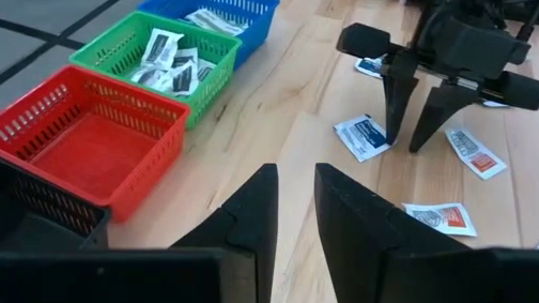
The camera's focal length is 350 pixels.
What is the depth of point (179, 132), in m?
0.307
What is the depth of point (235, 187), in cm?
32.1
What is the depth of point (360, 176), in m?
0.332
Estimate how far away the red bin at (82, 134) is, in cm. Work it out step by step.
Physical size ≈ 15.2 cm
Edges: (25, 94), (165, 172)
Size in pixels = sqrt((165 - 25)^2 + (172 - 94)^2) = 160 px
Depth = focal length * physical size / size in pixels = 350 * 15.2 / 160 = 33.2 cm
